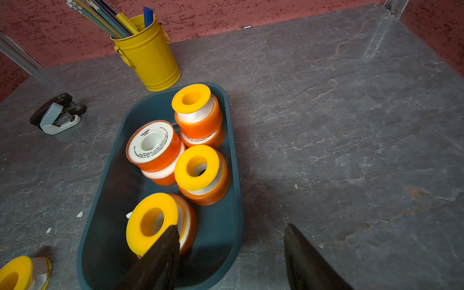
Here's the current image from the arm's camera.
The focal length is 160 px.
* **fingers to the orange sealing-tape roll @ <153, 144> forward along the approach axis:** 15.6 centimetres.
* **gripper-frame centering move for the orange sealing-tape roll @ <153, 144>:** Left by 11.6 centimetres and down by 2.5 centimetres.
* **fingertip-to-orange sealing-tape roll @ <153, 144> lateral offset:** Left by 11.6 centimetres.
